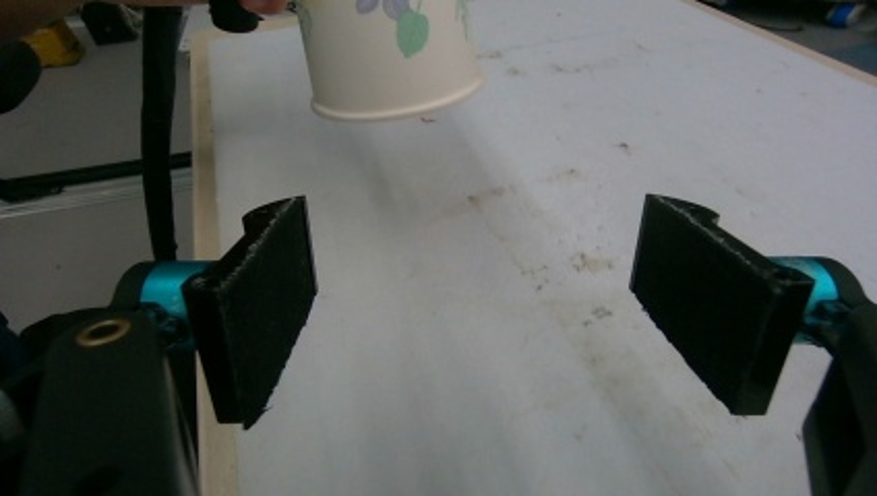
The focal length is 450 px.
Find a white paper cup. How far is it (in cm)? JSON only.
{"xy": [394, 69], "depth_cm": 15.1}
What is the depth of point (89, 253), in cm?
108.7
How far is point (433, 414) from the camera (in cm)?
17.4
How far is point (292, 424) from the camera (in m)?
0.172
